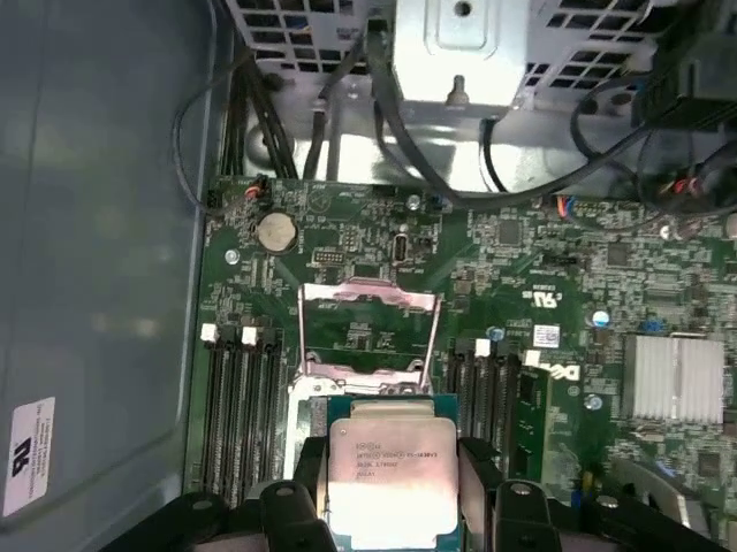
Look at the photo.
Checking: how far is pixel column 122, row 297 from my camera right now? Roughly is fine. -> 176mm
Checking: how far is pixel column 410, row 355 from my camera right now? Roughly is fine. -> 240mm
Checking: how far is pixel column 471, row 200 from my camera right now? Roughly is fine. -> 229mm
